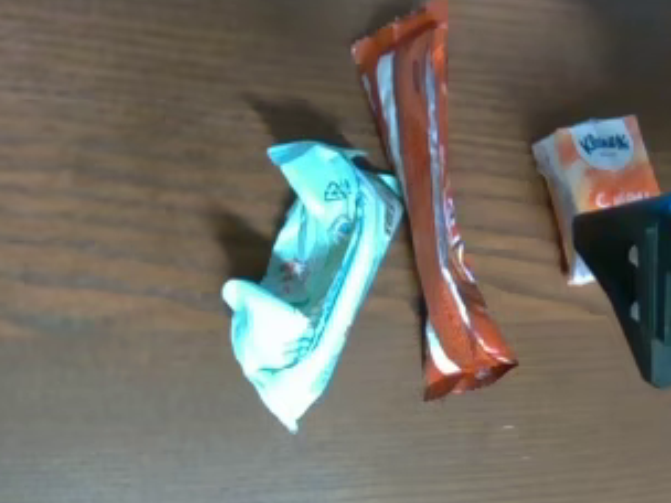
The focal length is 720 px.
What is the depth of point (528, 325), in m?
0.364
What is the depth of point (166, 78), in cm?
31.7
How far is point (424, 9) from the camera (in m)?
0.316
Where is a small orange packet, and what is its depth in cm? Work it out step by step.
Location: (400, 56)
Endpoints: (398, 19), (469, 390)
Size in pixels = √((469 − 398)² + (390 − 19)²) = 378 px
Real size ≈ 17.3 cm
Depth = focal length × real size / size in pixels = 720 × 17.3 / 378 = 33.0 cm
